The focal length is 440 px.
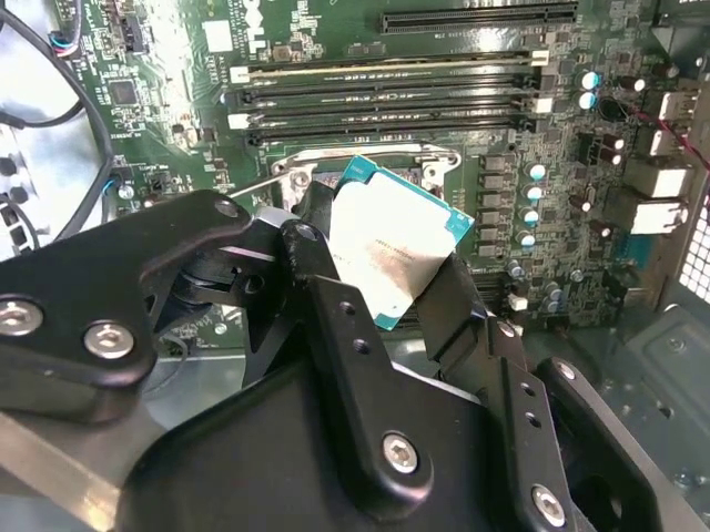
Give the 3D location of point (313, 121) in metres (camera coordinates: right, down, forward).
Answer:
(-0.021, -0.074, 0.228)

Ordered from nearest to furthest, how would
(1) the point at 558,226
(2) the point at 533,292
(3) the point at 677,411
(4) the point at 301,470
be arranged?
(4) the point at 301,470 → (3) the point at 677,411 → (1) the point at 558,226 → (2) the point at 533,292

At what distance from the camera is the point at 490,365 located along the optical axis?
0.337ft

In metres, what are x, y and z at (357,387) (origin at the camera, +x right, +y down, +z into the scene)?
(0.001, 0.020, 0.069)

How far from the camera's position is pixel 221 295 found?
10.3 cm

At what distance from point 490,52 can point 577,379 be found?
17.0cm

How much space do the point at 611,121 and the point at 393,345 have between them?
7.05 inches

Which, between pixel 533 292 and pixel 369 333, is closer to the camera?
pixel 369 333

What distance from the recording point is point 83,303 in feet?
0.21

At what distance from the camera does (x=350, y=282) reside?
0.15 meters

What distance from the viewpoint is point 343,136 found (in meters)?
0.23

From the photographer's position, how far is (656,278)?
0.25 m

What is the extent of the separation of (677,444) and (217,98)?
277 millimetres

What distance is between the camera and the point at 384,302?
0.15 m

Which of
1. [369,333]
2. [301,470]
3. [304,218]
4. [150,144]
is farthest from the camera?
[150,144]

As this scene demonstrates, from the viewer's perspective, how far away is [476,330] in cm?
12.0

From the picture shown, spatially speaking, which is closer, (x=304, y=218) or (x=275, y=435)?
(x=275, y=435)

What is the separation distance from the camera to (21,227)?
261mm

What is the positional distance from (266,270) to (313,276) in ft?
0.06

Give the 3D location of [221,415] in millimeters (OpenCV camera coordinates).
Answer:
(-19, 22, 64)

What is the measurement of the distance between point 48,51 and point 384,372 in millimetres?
228

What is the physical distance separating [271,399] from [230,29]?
0.657ft

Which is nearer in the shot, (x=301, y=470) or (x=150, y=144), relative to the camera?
(x=301, y=470)
